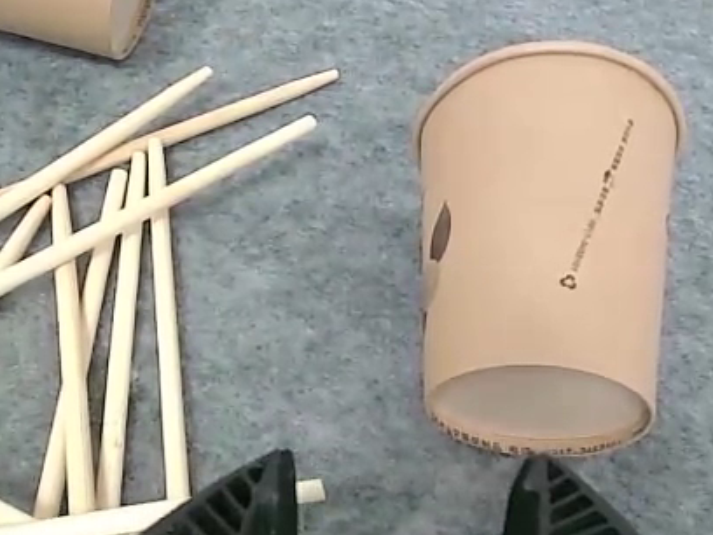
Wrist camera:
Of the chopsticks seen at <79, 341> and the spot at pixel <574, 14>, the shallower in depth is the chopsticks seen at <79, 341>.
